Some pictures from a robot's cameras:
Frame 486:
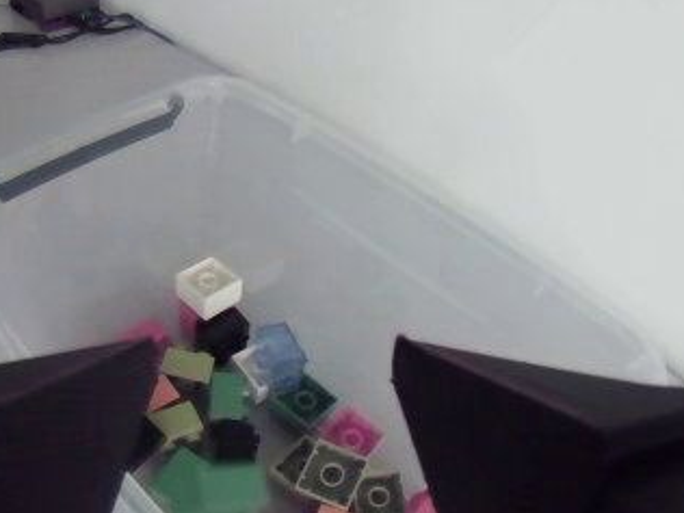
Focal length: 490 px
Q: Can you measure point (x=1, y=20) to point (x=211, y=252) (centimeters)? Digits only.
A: 82.2
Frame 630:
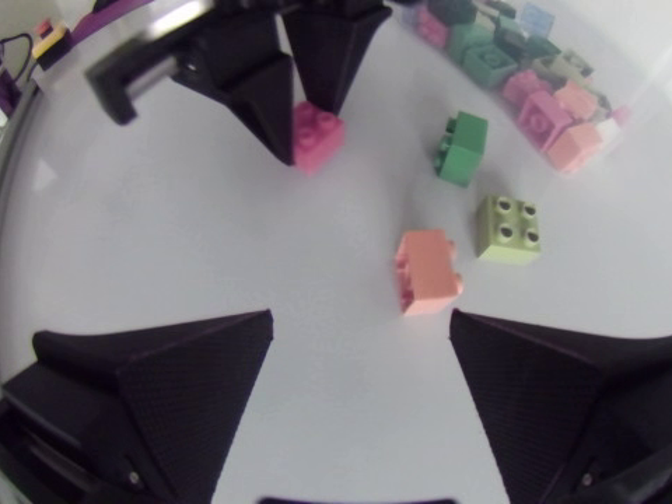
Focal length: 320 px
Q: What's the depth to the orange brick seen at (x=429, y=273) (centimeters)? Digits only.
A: 12.9
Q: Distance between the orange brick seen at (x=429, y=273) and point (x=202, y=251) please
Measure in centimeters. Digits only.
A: 12.2
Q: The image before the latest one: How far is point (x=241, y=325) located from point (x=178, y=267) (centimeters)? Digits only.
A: 5.8
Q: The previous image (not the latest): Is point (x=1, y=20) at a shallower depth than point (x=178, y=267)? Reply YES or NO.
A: NO
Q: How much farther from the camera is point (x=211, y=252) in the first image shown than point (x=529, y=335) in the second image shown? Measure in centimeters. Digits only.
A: 26.9
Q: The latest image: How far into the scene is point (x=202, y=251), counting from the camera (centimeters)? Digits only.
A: 17.0
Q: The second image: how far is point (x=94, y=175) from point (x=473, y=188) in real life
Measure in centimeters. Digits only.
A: 28.4
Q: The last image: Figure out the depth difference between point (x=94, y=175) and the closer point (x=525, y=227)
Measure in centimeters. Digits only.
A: 5.3
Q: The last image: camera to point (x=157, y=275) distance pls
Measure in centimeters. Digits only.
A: 16.6
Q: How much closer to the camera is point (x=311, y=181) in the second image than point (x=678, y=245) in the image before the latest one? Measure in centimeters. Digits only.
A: 19.8
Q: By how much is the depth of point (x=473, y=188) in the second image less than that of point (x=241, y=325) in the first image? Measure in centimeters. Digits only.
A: 14.4
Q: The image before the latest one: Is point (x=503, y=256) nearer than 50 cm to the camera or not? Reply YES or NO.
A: YES
